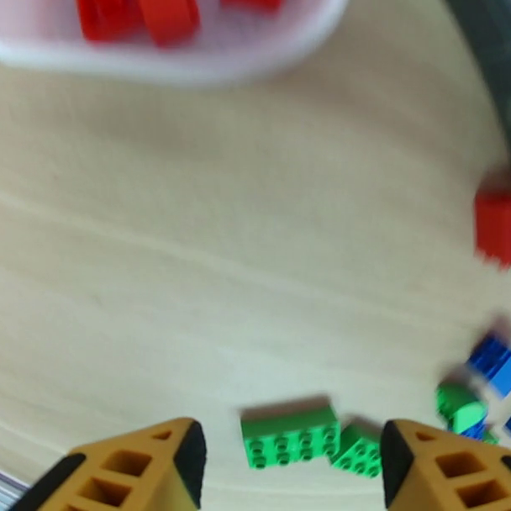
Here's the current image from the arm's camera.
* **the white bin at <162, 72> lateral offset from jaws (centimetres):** 4.3 left
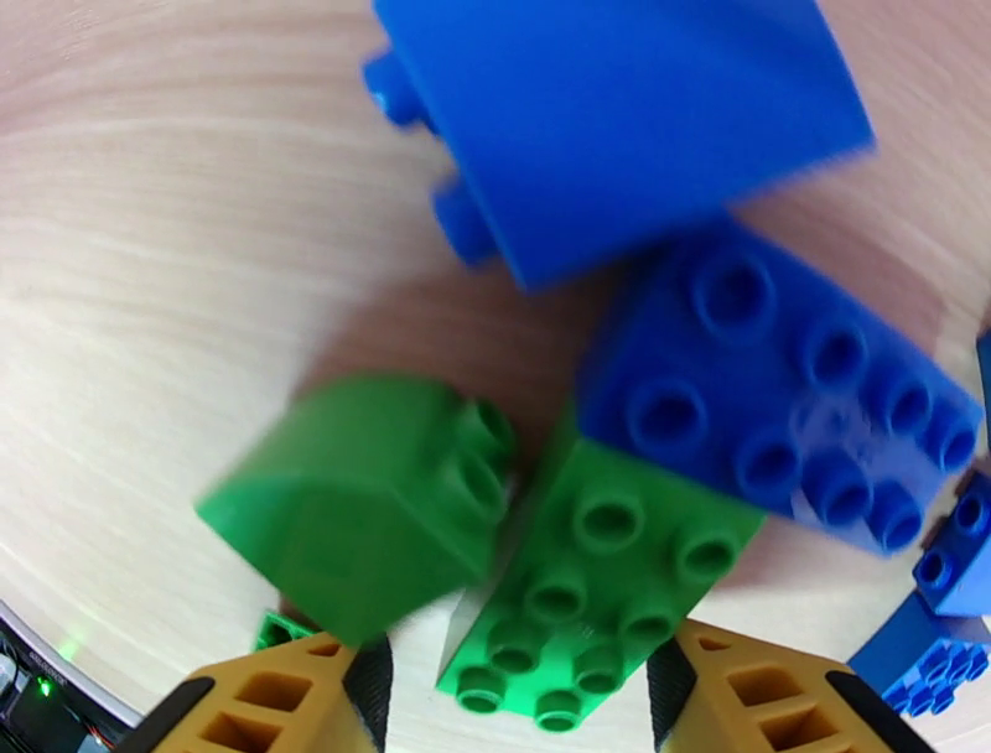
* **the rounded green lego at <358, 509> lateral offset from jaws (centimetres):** 2.0 left
